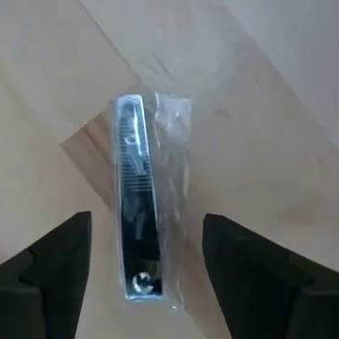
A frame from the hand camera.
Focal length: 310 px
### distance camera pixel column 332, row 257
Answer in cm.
13.1

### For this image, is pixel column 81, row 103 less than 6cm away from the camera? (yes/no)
No.

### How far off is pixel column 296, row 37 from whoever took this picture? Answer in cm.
12.4

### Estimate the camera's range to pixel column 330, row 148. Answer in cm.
12.7

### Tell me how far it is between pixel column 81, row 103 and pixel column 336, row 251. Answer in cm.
11.8

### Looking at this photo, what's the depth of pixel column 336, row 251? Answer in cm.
13.0

